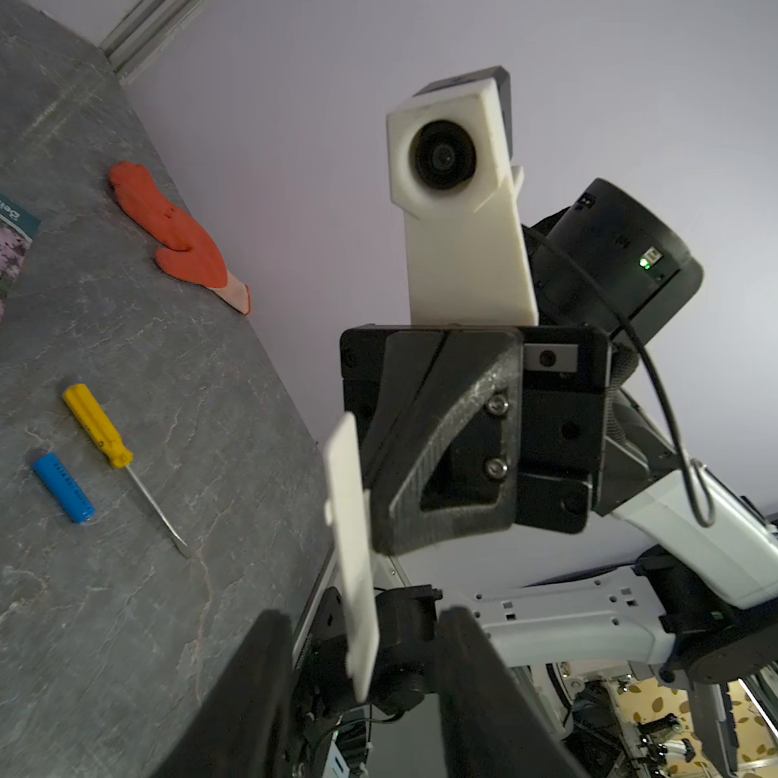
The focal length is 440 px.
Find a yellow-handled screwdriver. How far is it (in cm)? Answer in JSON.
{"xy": [81, 403], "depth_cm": 32.8}
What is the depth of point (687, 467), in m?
0.254
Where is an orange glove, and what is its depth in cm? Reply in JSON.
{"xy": [189, 257], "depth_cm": 54.9}
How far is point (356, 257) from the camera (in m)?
0.640
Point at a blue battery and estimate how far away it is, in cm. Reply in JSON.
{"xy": [76, 506], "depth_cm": 29.6}
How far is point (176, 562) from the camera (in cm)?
36.0
